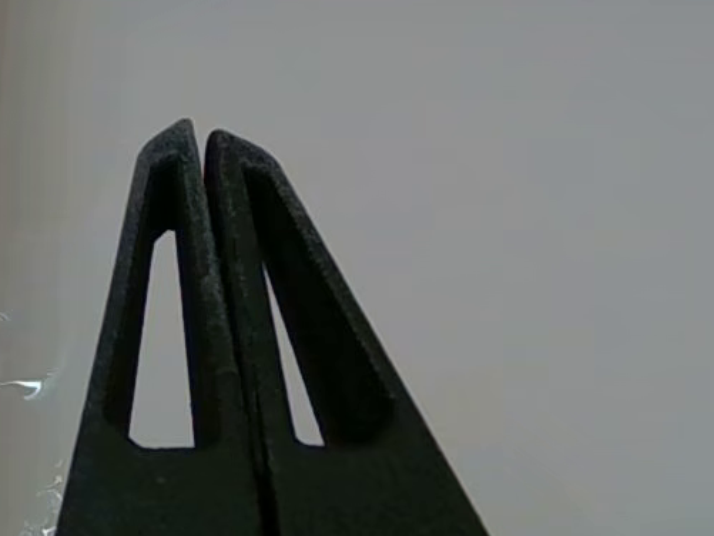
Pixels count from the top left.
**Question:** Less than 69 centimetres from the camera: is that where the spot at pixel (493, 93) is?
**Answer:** yep

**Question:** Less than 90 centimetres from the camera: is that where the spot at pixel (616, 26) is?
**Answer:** yep

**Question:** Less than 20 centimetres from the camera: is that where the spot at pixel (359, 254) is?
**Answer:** nope

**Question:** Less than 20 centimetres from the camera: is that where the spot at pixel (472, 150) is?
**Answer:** nope

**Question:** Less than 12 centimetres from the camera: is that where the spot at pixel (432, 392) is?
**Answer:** nope

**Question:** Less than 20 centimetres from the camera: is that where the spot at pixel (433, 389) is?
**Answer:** nope

